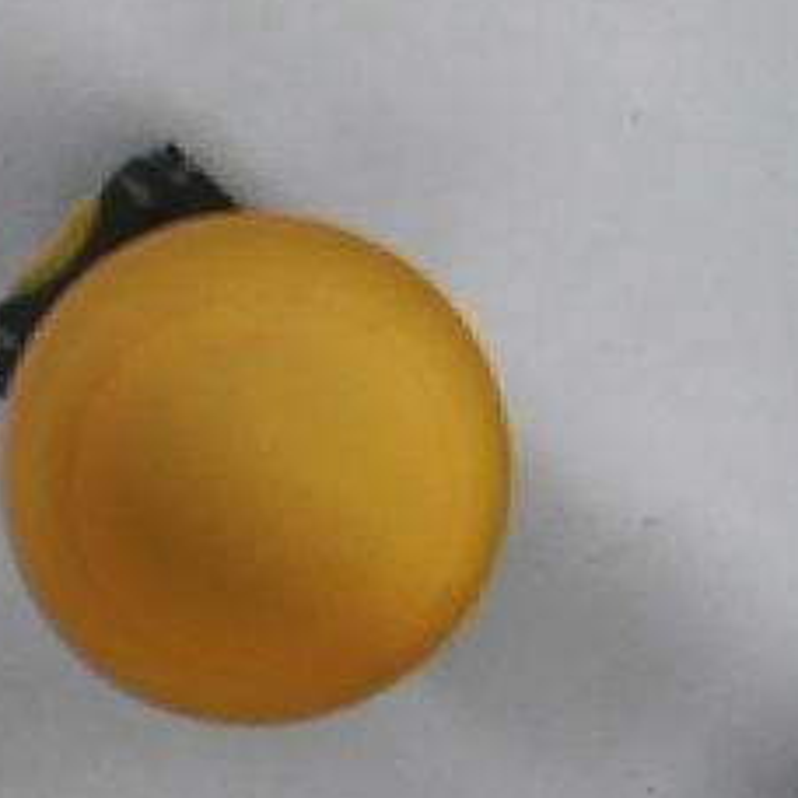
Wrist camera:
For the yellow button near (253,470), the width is 3.8 centimetres.
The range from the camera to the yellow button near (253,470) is 12.4 centimetres.
